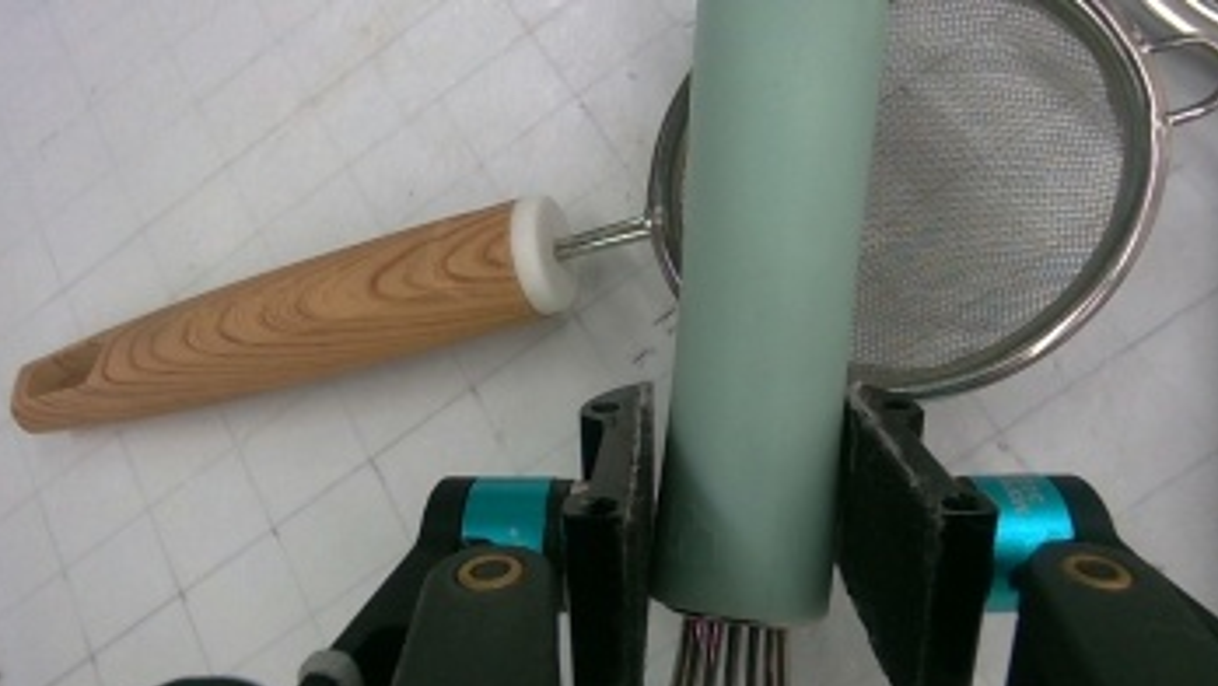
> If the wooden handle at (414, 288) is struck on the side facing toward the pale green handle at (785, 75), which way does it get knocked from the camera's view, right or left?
Left.
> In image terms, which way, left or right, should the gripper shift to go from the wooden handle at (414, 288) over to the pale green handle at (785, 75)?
Right.
